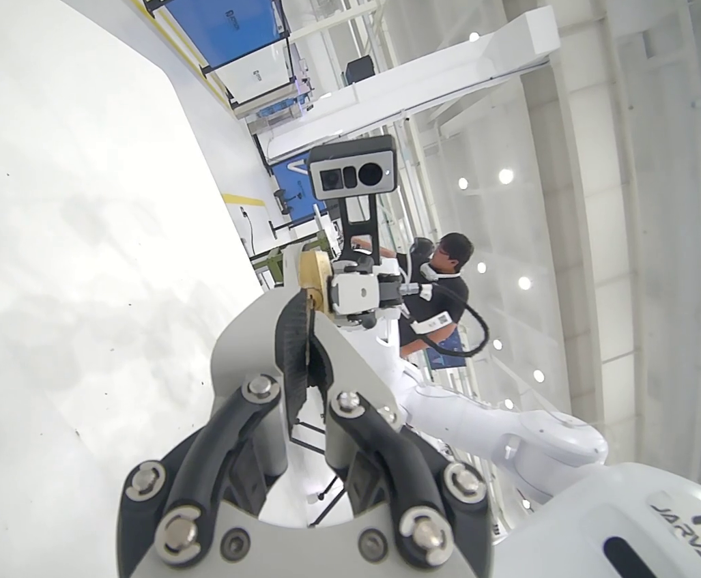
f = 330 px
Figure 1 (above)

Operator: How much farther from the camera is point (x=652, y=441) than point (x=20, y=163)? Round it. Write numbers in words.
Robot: Three hundred sixty-six centimetres
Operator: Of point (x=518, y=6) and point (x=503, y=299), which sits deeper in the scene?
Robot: Point (x=503, y=299)
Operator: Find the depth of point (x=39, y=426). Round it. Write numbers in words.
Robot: Fifteen centimetres
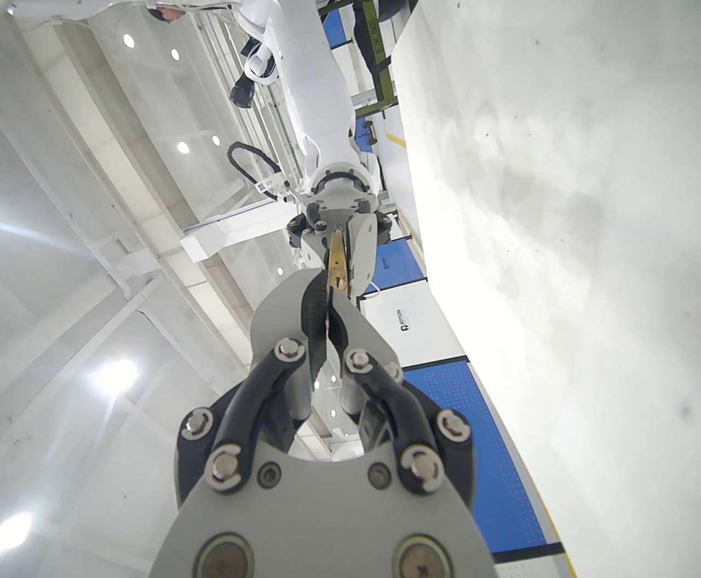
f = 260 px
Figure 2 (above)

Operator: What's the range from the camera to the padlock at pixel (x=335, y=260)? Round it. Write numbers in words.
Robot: Sixteen centimetres
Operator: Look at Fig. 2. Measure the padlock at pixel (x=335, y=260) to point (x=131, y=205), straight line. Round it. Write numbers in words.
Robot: Four hundred twenty-three centimetres
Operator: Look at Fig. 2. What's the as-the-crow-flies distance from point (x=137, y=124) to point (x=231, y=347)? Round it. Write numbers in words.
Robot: Three hundred fifty-nine centimetres
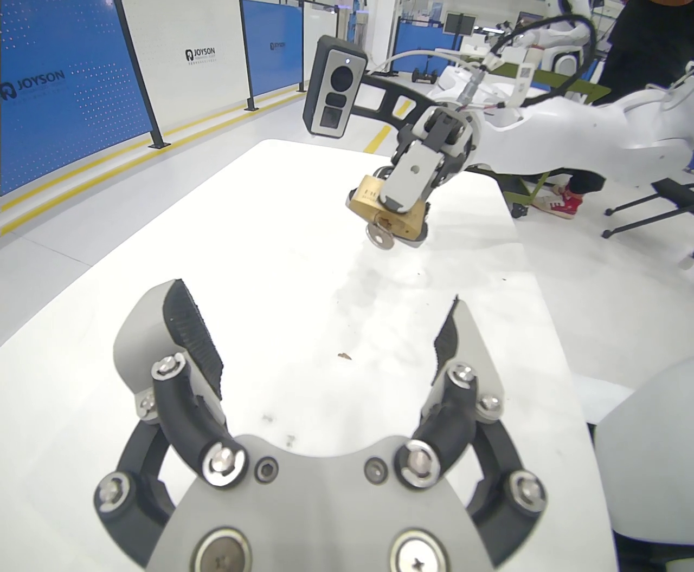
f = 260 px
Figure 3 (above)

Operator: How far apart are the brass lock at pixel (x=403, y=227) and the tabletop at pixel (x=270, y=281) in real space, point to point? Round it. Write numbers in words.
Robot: Twenty-two centimetres
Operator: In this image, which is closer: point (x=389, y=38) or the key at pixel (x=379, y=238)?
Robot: The key at pixel (x=379, y=238)
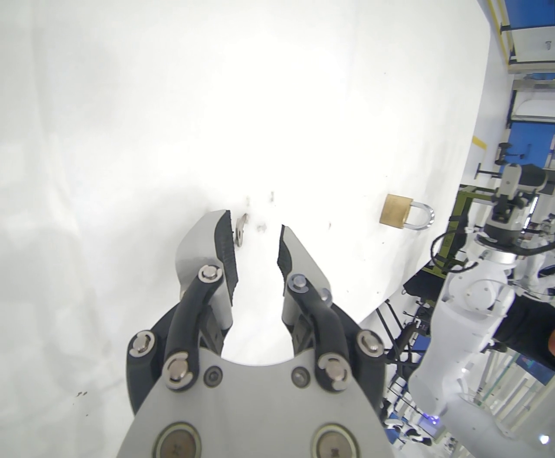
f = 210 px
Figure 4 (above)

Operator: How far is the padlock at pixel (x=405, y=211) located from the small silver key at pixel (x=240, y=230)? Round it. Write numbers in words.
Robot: Twenty-five centimetres
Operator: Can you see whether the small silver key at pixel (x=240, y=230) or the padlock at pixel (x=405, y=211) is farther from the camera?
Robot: The padlock
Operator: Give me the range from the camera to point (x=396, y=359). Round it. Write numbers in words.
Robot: One hundred ninety-five centimetres
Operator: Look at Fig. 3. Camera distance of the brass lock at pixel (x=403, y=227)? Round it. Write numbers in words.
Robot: Fifteen centimetres
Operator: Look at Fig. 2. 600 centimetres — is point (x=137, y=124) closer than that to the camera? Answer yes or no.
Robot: Yes
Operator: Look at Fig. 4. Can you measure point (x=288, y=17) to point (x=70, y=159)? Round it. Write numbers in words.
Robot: Sixteen centimetres
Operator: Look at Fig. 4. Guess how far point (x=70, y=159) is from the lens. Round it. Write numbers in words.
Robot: Nine centimetres
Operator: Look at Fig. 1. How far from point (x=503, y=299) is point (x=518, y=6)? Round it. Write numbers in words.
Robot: Three hundred sixty-three centimetres
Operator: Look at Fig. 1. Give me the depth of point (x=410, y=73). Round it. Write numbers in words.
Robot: Three hundred eighty-one centimetres
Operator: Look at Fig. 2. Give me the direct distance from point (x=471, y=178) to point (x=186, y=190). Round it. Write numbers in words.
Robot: Four hundred seventy-two centimetres
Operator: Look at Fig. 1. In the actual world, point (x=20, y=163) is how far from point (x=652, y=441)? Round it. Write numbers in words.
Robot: Five hundred sixty centimetres
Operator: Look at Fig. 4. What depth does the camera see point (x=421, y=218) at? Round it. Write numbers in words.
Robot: Forty-three centimetres
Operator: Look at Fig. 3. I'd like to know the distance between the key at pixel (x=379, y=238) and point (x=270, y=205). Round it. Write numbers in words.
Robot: Thirty-five centimetres
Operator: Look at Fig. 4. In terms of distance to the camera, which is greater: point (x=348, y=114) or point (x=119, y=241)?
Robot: Point (x=348, y=114)
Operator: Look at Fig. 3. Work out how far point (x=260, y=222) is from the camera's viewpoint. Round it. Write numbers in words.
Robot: Forty-two centimetres
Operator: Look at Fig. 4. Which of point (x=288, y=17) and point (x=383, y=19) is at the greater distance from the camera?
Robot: Point (x=383, y=19)
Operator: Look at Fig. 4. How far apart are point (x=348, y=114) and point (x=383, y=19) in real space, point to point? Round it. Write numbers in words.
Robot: Ten centimetres
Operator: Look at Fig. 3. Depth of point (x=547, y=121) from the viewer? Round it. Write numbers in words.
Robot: Twenty-seven centimetres
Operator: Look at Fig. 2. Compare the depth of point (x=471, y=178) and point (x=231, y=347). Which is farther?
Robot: Point (x=231, y=347)
